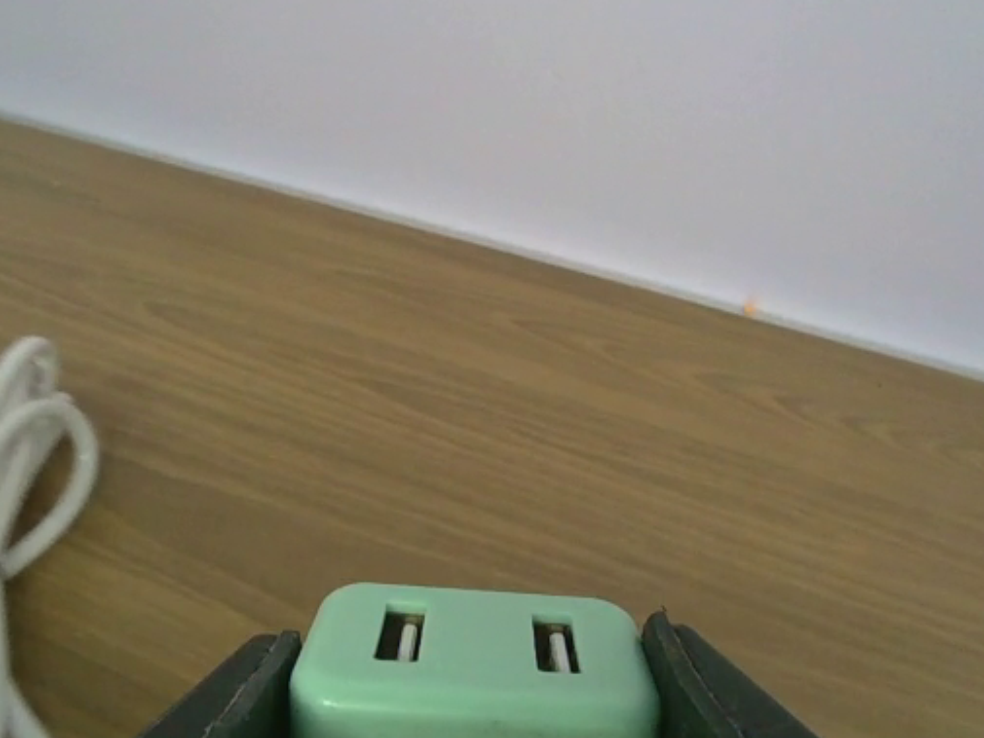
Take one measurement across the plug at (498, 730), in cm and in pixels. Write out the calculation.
Actual size: about 3.7 cm
Opposite edges: (293, 730), (655, 730)
Apparent size = 655 - 293 = 362 px
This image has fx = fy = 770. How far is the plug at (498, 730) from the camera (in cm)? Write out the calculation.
Depth = focal length * actual size / apparent size = 770 * 3.7 / 362 = 7.9 cm
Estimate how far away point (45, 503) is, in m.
0.28
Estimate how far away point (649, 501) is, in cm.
30.0
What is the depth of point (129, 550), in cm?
26.8
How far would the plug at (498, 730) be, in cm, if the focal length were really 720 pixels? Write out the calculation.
Depth = focal length * actual size / apparent size = 720 * 3.7 / 362 = 7.4 cm
